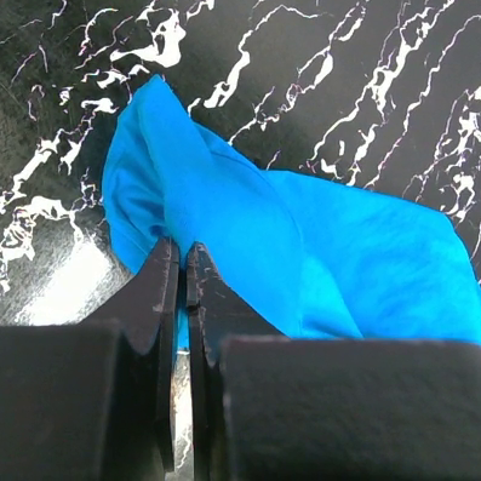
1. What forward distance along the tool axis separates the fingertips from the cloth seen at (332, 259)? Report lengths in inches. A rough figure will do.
About 5 inches.
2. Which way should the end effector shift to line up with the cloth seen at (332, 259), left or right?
Right.
